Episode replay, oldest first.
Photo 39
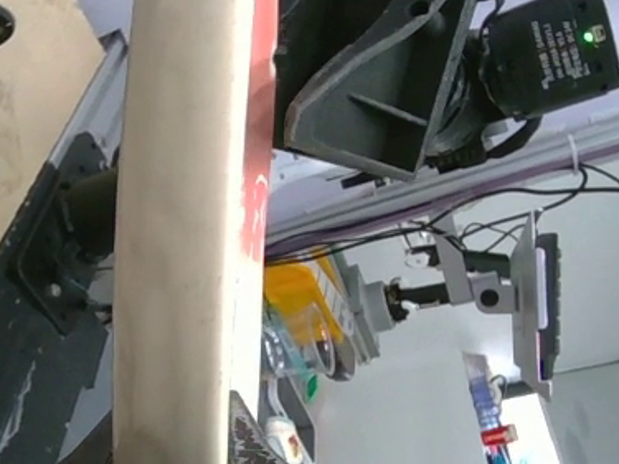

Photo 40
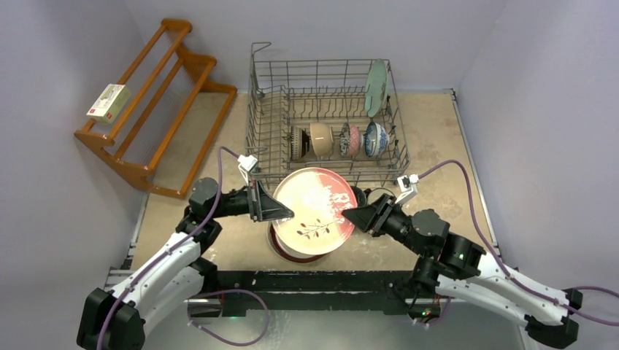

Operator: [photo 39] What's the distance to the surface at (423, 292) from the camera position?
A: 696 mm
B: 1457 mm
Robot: B
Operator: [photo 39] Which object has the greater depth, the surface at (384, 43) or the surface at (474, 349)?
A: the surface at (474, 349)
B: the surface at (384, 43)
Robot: A
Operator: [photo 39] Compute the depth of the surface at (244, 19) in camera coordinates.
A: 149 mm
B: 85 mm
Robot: B
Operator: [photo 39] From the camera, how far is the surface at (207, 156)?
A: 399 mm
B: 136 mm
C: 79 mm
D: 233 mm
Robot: C
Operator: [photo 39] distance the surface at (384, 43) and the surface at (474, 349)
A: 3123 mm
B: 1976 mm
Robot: A
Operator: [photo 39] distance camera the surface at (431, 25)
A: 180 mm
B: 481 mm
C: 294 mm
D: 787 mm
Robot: C
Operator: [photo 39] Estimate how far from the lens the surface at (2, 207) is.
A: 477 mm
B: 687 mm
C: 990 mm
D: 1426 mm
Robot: A
